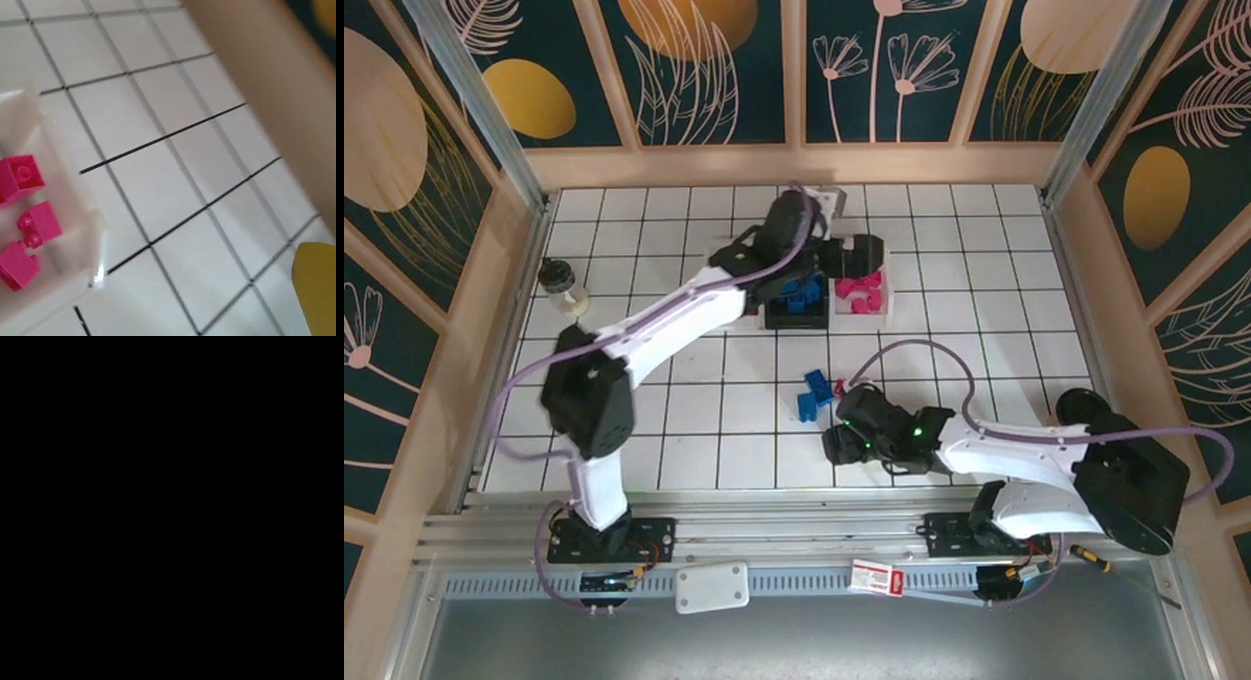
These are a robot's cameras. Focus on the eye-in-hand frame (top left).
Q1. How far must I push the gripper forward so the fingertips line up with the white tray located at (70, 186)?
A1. approximately 15.4 cm

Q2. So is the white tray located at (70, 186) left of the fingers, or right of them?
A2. left

